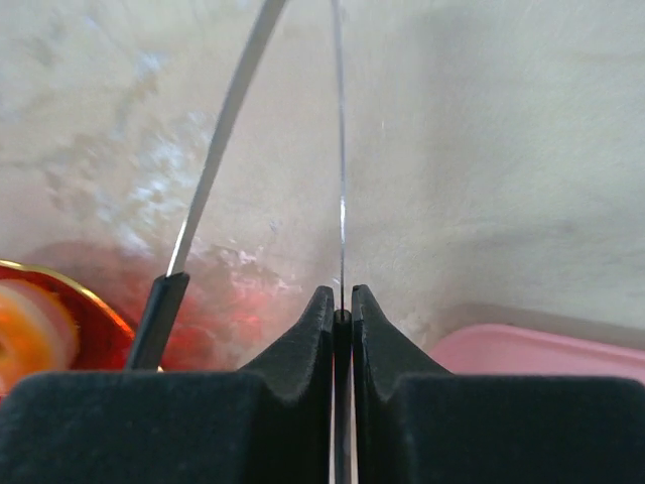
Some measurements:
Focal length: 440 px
Between the spot at [518, 131] and the spot at [243, 327], what's closest to the camera? Answer in JSON.

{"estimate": "spot at [518, 131]"}

Of the spot at [176, 90] and the spot at [616, 47], which has the smaller depth? Answer in JSON.

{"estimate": "spot at [616, 47]"}

I'd like the distance from the camera to the spot at [339, 176]. (in centimetres) Answer in JSON.

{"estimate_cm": 21.5}

Can you estimate how far the spot at [243, 327] is from the spot at [616, 47] in centimetres? Answer in JSON.

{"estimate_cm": 21.5}

For this image, is the spot at [402, 193] less than 8 centimeters away from the camera? Answer in JSON.

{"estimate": false}

Under 50 centimeters from the camera, the spot at [352, 68]? Answer in JSON.

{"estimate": true}

How far is the spot at [518, 131] from the spot at [176, 90] in centimetres? Answer in JSON.

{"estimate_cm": 17.7}

